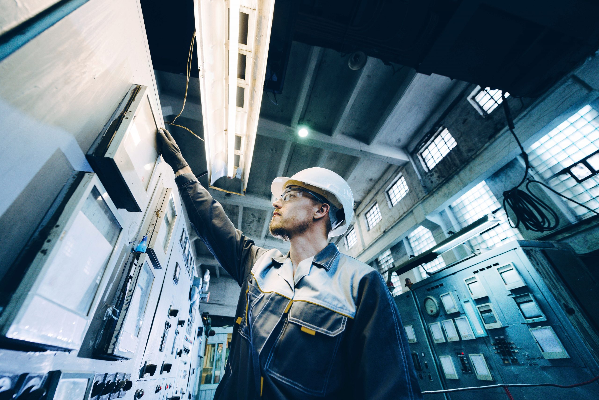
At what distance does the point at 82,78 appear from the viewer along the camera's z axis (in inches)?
41.6

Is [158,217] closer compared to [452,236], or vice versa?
[158,217]

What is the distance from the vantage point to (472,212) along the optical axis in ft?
17.4

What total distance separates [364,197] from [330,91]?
4.64 m

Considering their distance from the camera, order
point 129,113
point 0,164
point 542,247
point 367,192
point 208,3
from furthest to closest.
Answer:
point 367,192 → point 542,247 → point 208,3 → point 129,113 → point 0,164

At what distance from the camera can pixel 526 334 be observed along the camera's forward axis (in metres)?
2.82

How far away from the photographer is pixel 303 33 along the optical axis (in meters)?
3.60

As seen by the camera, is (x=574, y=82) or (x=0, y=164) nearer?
(x=0, y=164)

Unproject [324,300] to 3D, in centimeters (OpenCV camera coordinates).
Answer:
(13, 51, 118)

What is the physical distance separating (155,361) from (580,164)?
6.30m

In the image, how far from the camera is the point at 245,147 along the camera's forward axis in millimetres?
3096

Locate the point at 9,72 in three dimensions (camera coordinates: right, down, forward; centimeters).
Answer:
(-89, -39, 72)

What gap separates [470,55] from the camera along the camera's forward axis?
12.5 feet

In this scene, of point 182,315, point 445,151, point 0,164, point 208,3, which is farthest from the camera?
point 445,151

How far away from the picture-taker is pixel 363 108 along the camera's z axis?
611 cm

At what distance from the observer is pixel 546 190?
392 cm

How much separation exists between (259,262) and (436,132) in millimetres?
6510

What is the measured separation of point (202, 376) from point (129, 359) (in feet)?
30.8

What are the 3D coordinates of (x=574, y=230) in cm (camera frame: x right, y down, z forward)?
(418, 46, 355)

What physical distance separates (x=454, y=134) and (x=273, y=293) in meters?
6.21

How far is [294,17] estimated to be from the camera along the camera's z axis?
3018 millimetres

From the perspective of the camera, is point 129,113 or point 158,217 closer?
point 129,113

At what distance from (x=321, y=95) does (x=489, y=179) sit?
4.10m
